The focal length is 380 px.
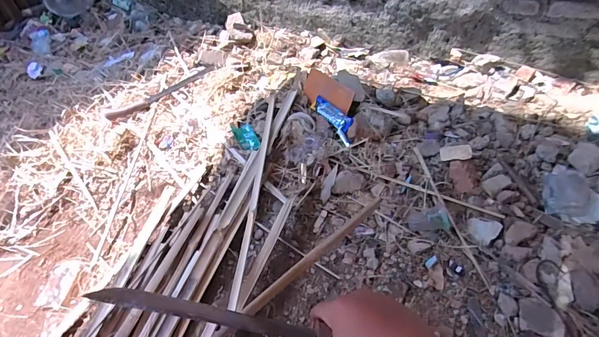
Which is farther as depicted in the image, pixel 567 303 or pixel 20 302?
pixel 20 302

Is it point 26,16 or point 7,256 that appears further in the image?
point 26,16

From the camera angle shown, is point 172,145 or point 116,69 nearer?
point 172,145

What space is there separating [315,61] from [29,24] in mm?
1409

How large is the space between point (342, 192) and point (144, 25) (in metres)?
1.26

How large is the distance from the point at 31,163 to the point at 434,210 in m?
1.15

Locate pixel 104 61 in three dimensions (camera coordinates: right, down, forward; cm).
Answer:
(-78.6, -43.2, 153.0)

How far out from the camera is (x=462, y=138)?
1.10 metres

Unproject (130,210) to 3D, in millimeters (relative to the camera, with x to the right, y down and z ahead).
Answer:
(-473, 117, 1066)

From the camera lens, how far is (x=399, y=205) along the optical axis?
98.3 centimetres

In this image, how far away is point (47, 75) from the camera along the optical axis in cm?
146.1

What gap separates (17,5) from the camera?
1.82 meters

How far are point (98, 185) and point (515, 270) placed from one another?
3.680 feet

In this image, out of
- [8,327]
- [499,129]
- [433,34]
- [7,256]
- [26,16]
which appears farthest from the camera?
[26,16]

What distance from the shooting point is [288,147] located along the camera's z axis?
43.31 inches

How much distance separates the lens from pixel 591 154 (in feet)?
3.43

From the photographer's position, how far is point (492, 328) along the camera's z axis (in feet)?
2.53

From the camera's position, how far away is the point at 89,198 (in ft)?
3.60

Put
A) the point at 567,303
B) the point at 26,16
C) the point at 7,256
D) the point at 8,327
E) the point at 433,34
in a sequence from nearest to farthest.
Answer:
the point at 567,303
the point at 8,327
the point at 7,256
the point at 433,34
the point at 26,16

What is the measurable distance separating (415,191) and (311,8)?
0.86m

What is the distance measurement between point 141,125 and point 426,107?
91.5cm

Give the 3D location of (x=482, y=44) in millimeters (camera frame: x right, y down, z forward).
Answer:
(620, -422, 1292)

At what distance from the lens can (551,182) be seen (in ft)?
3.23
